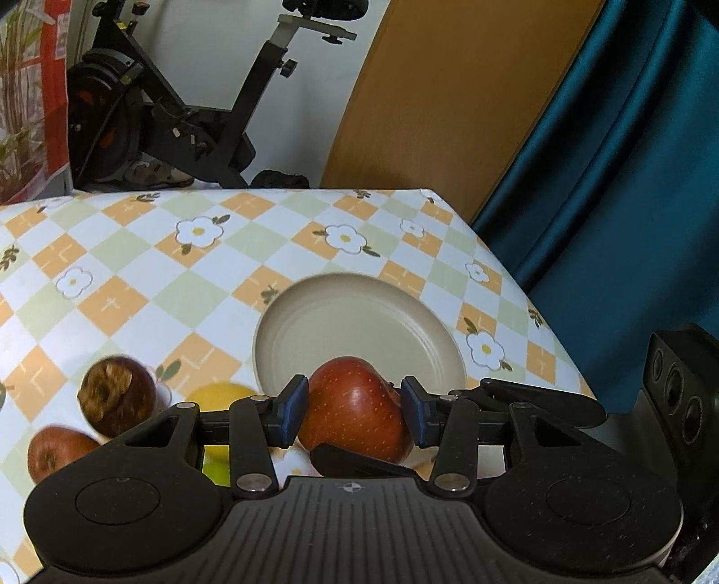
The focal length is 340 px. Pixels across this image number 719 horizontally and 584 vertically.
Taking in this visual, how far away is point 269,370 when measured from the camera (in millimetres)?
258

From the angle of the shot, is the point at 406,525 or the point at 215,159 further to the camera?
the point at 215,159

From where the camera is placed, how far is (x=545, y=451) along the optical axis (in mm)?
64

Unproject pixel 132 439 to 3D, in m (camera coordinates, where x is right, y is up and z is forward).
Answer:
(-0.059, -0.036, 0.070)

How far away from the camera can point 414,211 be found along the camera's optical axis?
1.729ft

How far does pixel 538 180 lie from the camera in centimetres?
53.9

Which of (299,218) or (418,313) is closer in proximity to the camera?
(418,313)

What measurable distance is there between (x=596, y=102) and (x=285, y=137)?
1001 mm

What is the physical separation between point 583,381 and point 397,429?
0.415 m

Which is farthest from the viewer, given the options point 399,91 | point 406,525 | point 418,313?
point 399,91

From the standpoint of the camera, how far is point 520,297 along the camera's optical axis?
47.0 cm

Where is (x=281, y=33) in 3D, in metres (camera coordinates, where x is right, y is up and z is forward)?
(-0.179, 0.669, 0.613)

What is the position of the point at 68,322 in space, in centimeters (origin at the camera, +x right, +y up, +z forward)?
(-25.7, -1.6, 22.0)

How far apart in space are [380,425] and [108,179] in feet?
4.130

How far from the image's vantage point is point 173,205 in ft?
1.172

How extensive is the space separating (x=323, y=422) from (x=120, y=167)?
3.889 ft

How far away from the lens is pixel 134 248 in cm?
29.7

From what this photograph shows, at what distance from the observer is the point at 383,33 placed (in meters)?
0.392

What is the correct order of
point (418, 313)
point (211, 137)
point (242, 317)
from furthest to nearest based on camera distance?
point (211, 137) → point (418, 313) → point (242, 317)

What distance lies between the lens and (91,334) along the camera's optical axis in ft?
0.738

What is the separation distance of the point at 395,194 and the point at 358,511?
55.2cm

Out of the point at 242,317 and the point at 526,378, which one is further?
the point at 526,378
